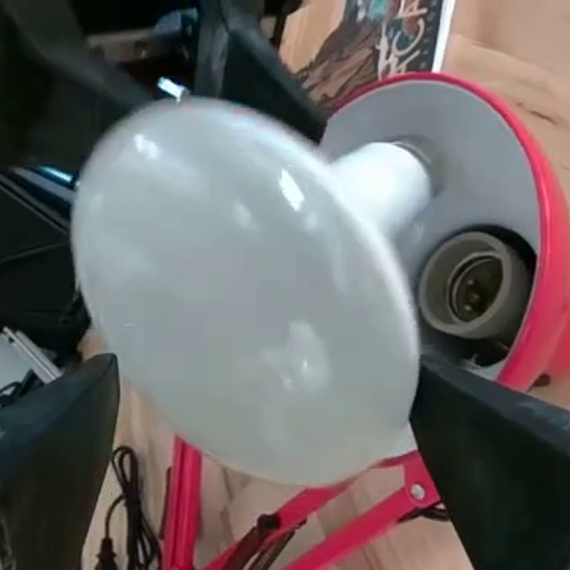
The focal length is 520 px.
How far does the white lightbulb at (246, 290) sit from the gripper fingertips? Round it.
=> About 2 centimetres from the white lightbulb at (246, 290).
